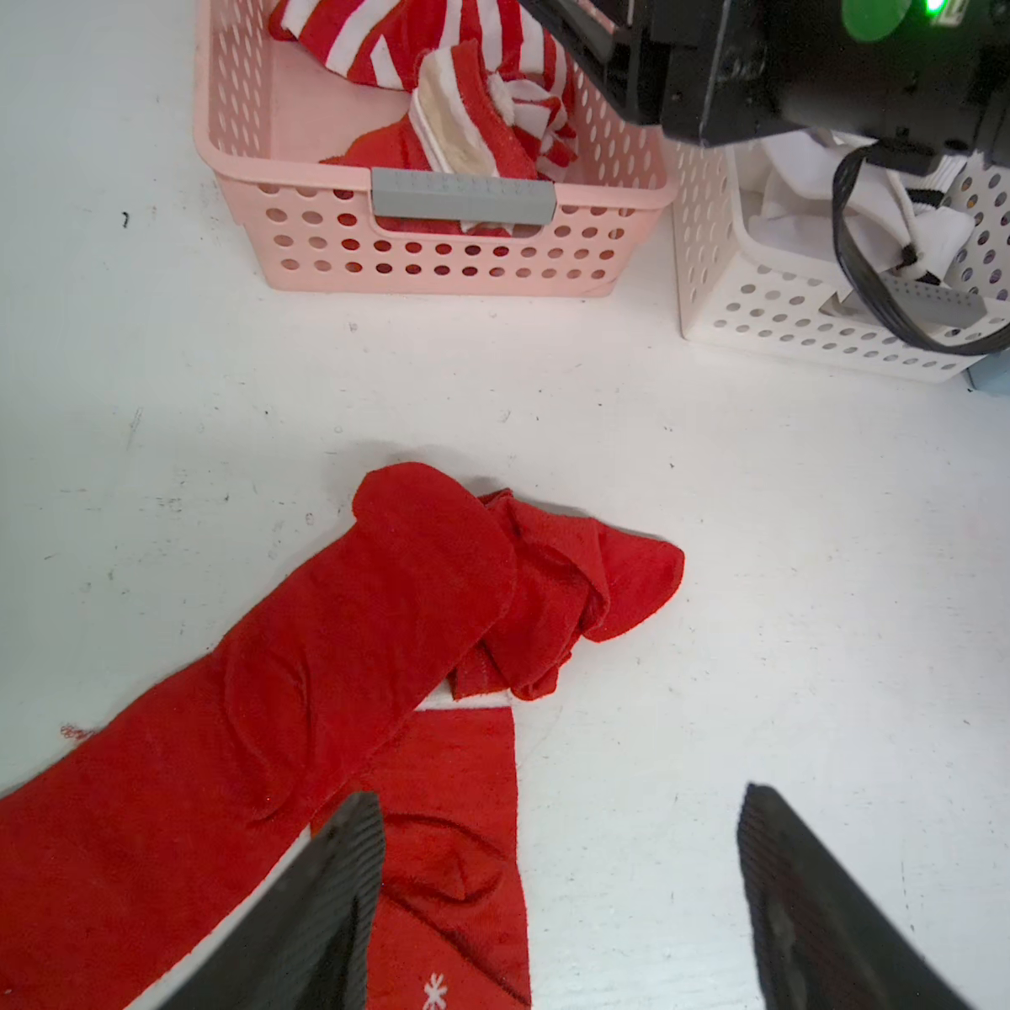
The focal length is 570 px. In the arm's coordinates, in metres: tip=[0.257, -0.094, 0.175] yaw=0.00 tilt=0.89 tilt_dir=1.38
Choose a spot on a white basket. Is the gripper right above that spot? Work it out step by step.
White basket: pixel (752, 292)
Spot straight below the gripper: (479, 780)
Gap right in the image ≈ 0.127 m
Gap up in the image ≈ 0.223 m
Image right, in the arm's axes = (cos(yaw), sin(yaw)) = (cos(0.00), sin(0.00)) = (1.000, 0.000)
Image up, in the arm's axes = (-sin(yaw), cos(yaw)) = (0.000, 1.000)
Move = gap right · image right + gap up · image up = 0.127 · (1.000, 0.000) + 0.223 · (0.000, 1.000) = (0.127, 0.223) m
Goal = tip + move = (0.257, -0.094) + (0.127, 0.223) = (0.384, 0.129) m
Distance to move = √(0.127² + 0.223²) = 0.257 m
Lined up (within 0.02 m)? 0.257 ≥ 0.02, so no
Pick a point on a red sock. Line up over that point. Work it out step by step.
Red sock: pixel (79, 885)
Spot straight below the gripper: (479, 780)
Gap right in the image ≈ -0.139 m
Gap up in the image ≈ -0.030 m
Image right, in the arm's axes = (cos(yaw), sin(yaw)) = (cos(0.00), sin(0.00)) = (1.000, 0.000)
Image up, in the arm's axes = (-sin(yaw), cos(yaw)) = (0.000, 1.000)
Move = gap right · image right + gap up · image up = -0.139 · (1.000, 0.000) + (-0.030) · (0.000, 1.000) = (-0.139, -0.030) m
Goal = tip + move = (0.257, -0.094) + (-0.139, -0.030) = (0.118, -0.124) m
Distance to move = √((-0.139)² + (-0.030)²) = 0.142 m
Lined up before moving (within 0.02 m)? 0.142 ≥ 0.02, so no
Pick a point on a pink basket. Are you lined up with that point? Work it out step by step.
Pink basket: pixel (281, 114)
Spot straight below the gripper: (479, 780)
Gap right in the image ≈ -0.137 m
Gap up in the image ≈ 0.336 m
Image right, in the arm's axes = (cos(yaw), sin(yaw)) = (cos(0.00), sin(0.00)) = (1.000, 0.000)
Image up, in the arm's axes = (-sin(yaw), cos(yaw)) = (0.000, 1.000)
Move = gap right · image right + gap up · image up = -0.137 · (1.000, 0.000) + 0.336 · (0.000, 1.000) = (-0.137, 0.336) m
Goal = tip + move = (0.257, -0.094) + (-0.137, 0.336) = (0.120, 0.242) m
Distance to move = √((-0.137)² + 0.336²) = 0.363 m
Lined up (within 0.02 m)? 0.363 ≥ 0.02, so no
